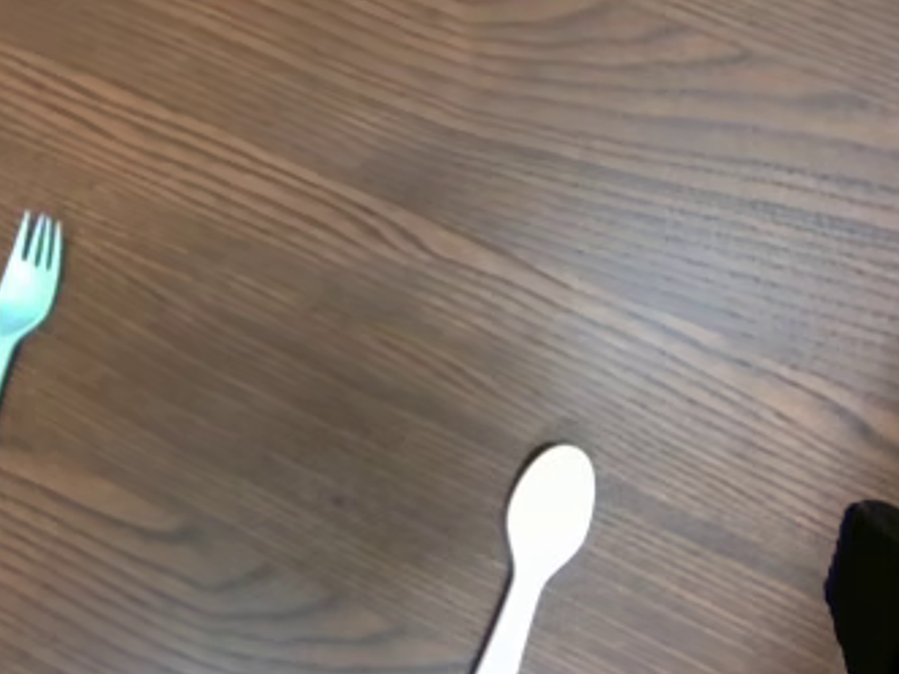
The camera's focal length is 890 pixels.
Operator: Pushing the fork seen at (33, 267) away from the spoon seen at (552, 501): left or right, camera view?
Robot: left
Operator: If the spoon seen at (552, 501) is to end up where the fork seen at (33, 267) is now, must it go left or right in the camera view?
Robot: left
Operator: Cropping slivers off the image's upper edge, which object is lost sooner, the spoon seen at (552, 501) or the fork seen at (33, 267)?
Robot: the fork
